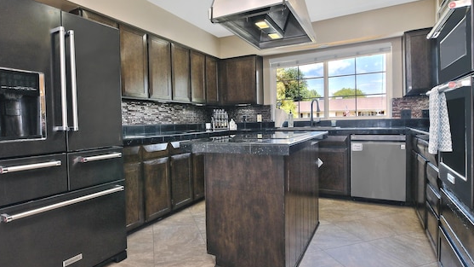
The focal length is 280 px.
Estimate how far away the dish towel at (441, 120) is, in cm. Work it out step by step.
Opposite edges: (436, 86), (440, 152)
True span: about 37.0 cm
Apparent span = sqrt((440 - 436)^2 + (152 - 86)^2) = 66 px
Distance = focal length * true span / apparent span = 280 * 37.0 / 66 = 157.0 cm
